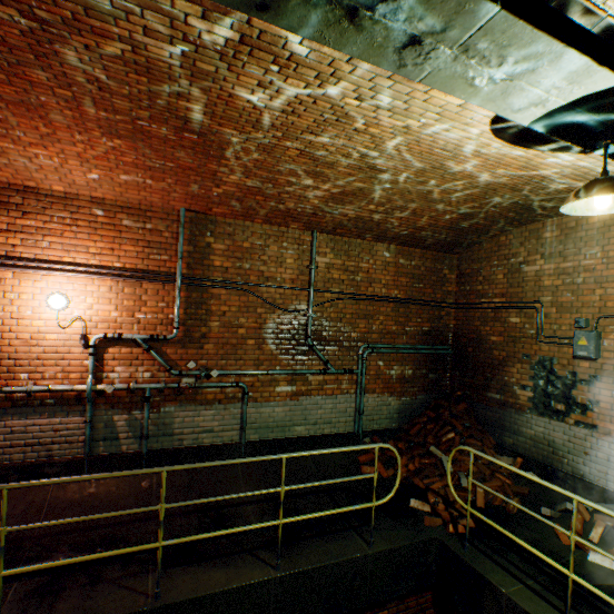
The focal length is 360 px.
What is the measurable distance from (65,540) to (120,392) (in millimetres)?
1898

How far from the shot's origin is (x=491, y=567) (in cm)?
411

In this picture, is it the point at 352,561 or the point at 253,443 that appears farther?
the point at 253,443

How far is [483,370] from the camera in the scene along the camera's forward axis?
273 inches

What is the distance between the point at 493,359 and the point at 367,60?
626 centimetres

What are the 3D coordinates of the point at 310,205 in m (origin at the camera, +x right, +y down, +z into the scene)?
(0.07, -1.59, 5.65)

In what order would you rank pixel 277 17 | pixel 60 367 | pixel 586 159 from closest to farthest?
pixel 277 17 < pixel 586 159 < pixel 60 367

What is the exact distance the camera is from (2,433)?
4867mm

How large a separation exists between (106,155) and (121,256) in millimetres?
1509

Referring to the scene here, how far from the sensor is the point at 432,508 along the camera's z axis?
17.8 ft

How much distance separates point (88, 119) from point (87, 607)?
479 centimetres

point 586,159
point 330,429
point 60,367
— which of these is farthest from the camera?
point 330,429

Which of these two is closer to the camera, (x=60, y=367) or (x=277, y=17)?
(x=277, y=17)

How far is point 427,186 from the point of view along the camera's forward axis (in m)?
4.89

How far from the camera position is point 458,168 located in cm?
420

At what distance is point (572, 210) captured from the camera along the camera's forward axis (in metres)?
2.64

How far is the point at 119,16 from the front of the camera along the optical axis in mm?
2203

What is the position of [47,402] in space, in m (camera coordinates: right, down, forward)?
(-3.62, 1.34, 5.05)

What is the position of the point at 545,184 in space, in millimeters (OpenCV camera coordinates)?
(2962, -1518, 4373)

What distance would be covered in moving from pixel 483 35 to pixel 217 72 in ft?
6.14

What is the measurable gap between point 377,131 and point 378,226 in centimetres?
304

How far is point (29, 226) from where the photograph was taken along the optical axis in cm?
501

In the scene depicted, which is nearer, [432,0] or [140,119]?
[432,0]
